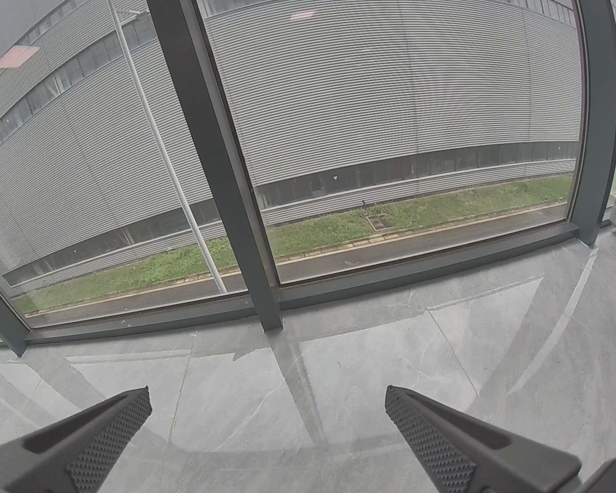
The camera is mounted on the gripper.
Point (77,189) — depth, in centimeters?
60.3 cm.
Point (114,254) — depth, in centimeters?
74.6 cm.
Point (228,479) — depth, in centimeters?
41.1 cm.
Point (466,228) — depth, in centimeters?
88.6 cm.
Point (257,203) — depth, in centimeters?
71.8 cm.
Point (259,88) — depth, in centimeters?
57.6 cm.
